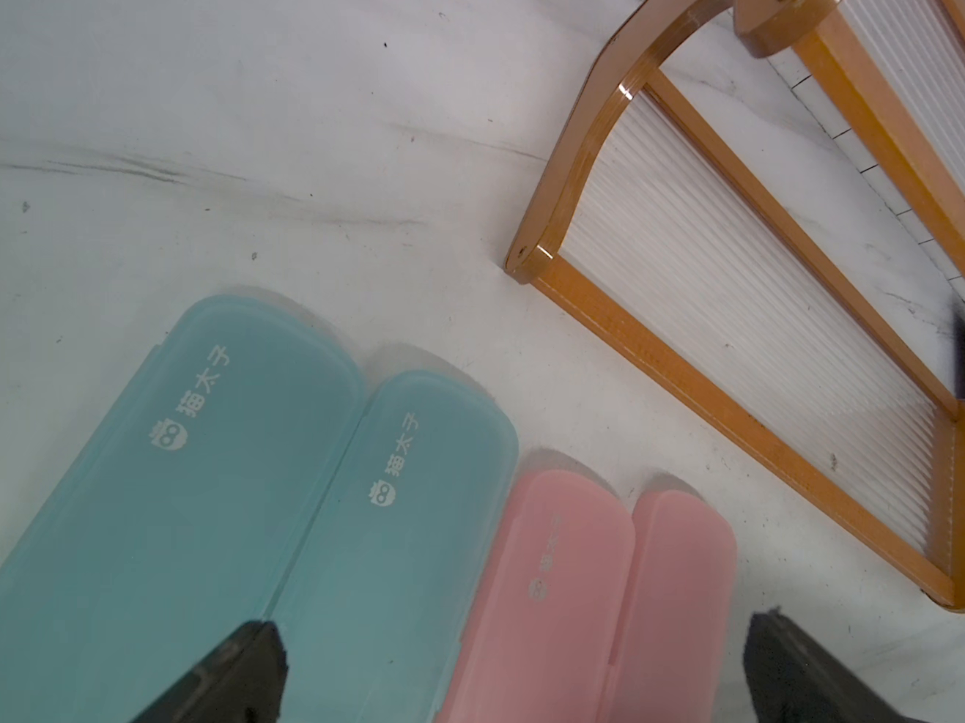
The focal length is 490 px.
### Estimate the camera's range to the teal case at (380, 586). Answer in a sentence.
It's about 19.5 centimetres away.

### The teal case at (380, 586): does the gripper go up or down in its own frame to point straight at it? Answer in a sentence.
Shift down.

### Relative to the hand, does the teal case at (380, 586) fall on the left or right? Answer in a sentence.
For the teal case at (380, 586), it's left.

